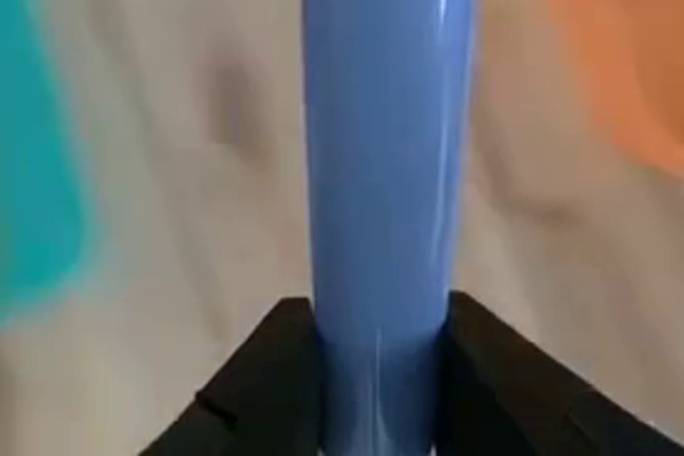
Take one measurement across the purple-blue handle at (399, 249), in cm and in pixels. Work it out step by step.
Physical size ≈ 1.4 cm
Edges: (313, 249), (452, 249)
Size in pixels = 452 - 313 = 139 px
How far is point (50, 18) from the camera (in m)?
0.266
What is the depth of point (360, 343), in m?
0.086
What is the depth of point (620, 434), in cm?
6.7
